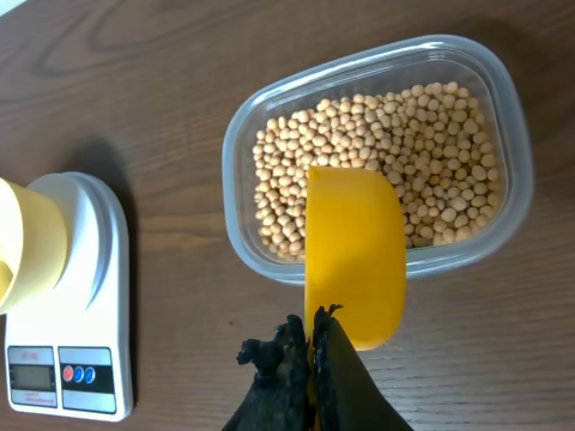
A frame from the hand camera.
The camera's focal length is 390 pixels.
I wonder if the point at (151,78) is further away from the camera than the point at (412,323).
yes
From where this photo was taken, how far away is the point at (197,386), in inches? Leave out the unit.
12.3
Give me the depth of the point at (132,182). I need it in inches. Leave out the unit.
14.6
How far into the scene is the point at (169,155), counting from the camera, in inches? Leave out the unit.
14.0
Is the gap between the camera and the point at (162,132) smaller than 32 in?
yes
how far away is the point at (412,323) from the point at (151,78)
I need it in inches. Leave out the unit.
12.7
